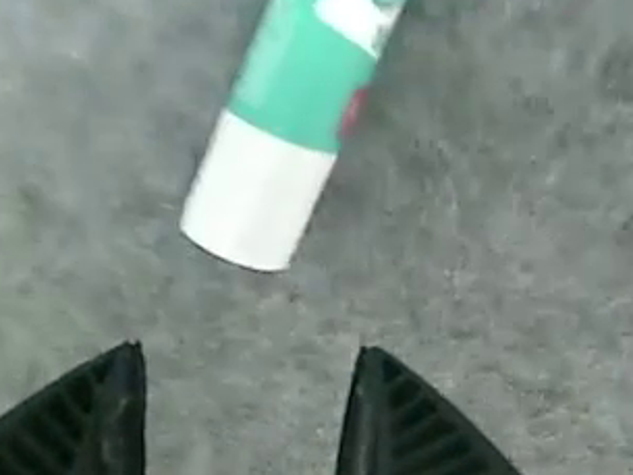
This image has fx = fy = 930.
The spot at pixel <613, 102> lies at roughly 17 centimetres from the camera.
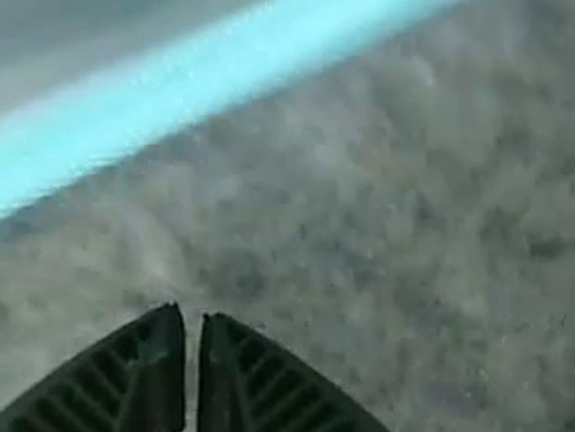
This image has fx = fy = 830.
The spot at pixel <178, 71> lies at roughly 14 centimetres from the camera.
